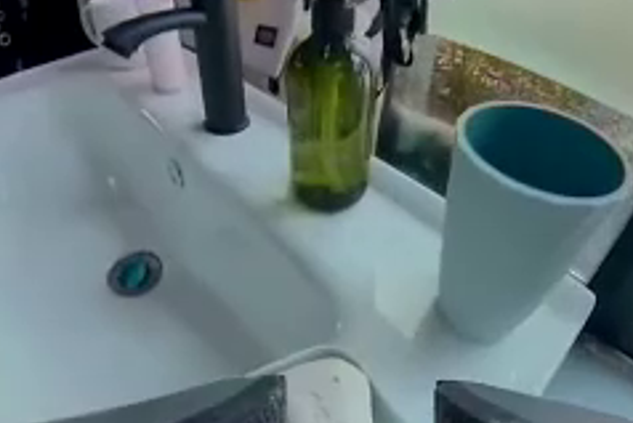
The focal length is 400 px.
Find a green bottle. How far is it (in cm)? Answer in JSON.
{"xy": [328, 78], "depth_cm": 24.5}
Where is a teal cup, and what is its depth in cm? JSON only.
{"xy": [517, 144], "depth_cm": 19.9}
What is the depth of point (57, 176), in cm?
43.4
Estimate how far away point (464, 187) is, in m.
0.171
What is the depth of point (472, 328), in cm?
22.3
